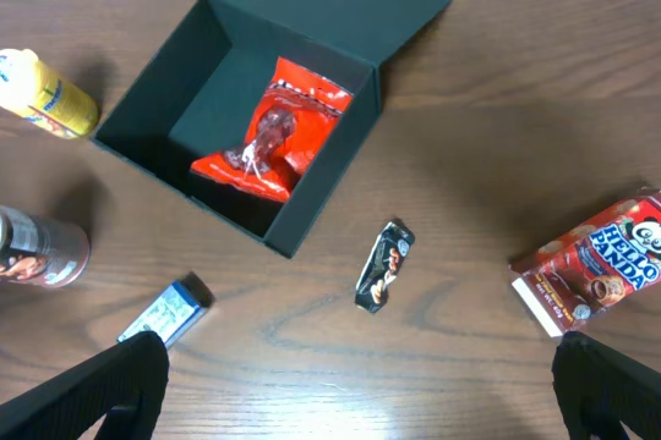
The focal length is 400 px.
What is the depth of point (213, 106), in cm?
43.5
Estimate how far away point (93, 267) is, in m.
0.40
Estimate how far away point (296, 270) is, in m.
0.38
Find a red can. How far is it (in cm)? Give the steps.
Location: (28, 248)
Opposite edges: (22, 283), (31, 215)
Span in the image = sqrt((31 - 22)^2 + (283 - 215)^2) = 69 px
Actual span ≈ 6.1 cm
Depth = focal length * actual span / span in the image = 400 * 6.1 / 69 = 35.4 cm
